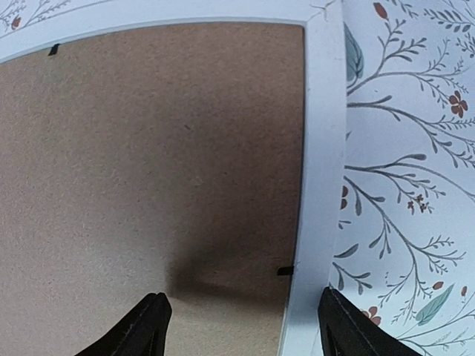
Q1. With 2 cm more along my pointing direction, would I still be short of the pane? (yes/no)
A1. Yes.

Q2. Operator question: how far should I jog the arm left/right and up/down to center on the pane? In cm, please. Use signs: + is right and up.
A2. [-3.7, 5.8]

